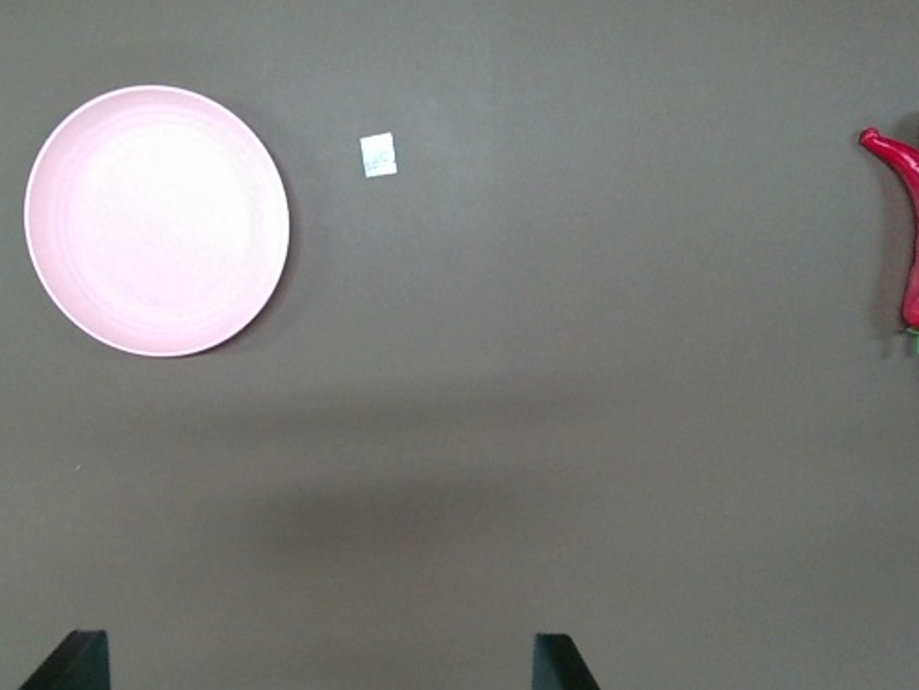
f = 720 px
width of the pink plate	197 mm.
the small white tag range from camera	547 mm.
